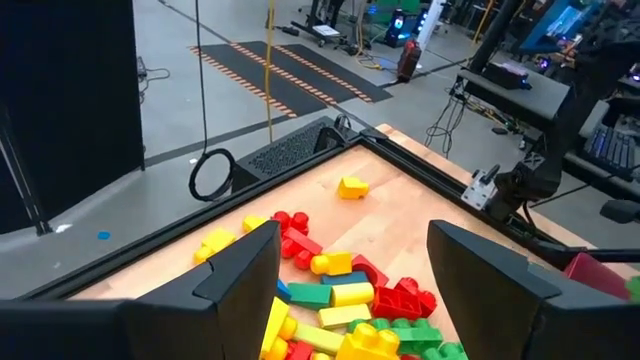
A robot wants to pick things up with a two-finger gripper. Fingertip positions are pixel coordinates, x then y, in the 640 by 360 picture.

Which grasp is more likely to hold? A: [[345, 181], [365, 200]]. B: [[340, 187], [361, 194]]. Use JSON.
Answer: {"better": "A", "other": "too_narrow"}

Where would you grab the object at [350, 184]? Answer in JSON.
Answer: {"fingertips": [[337, 180], [367, 200]]}

